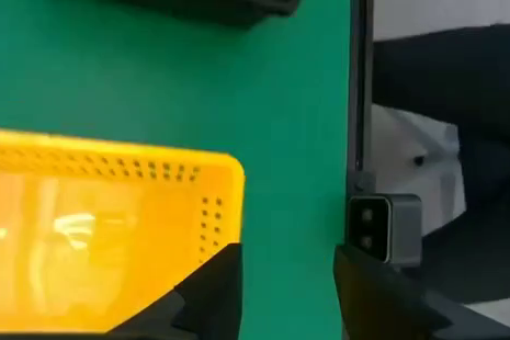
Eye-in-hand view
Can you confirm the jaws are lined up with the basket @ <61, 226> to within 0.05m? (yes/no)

no

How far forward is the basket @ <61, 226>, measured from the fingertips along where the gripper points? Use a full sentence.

The approach depth from the fingertips to the basket @ <61, 226> is about 82mm.

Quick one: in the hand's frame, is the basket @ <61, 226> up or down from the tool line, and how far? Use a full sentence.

The TCP, moving up or down in the end effector's frame to center on the basket @ <61, 226>, needs to go 25mm down.

